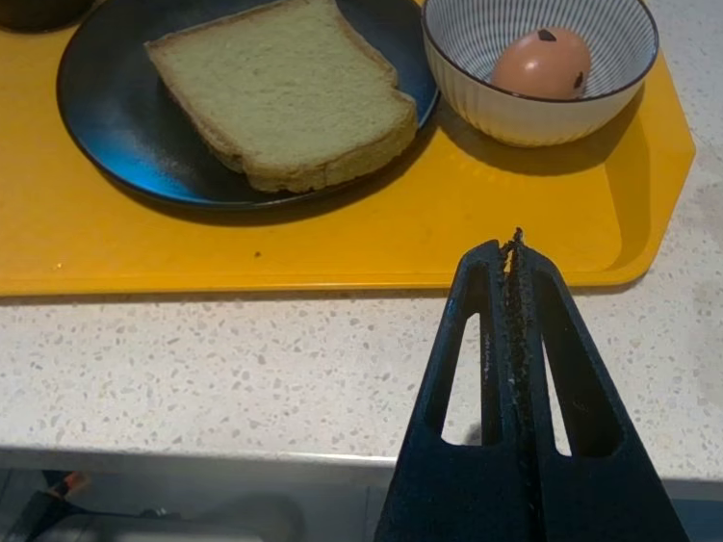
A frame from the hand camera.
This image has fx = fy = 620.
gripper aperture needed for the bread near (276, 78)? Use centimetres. 10.0
